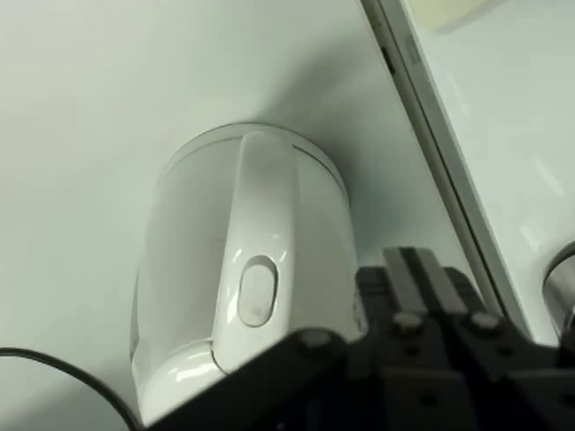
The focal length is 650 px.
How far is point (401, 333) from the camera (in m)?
0.126
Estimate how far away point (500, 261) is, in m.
0.408
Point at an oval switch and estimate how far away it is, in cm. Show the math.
Location: (259, 275)
Edge pixels: (252, 326), (261, 262)
Apparent size = sqrt((261 - 252)^2 + (326 - 262)^2) = 65 px
True size ≈ 3.0 cm
Distance = focal length * true size / apparent size = 650 * 3.0 / 65 = 30.0 cm
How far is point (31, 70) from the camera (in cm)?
47.8
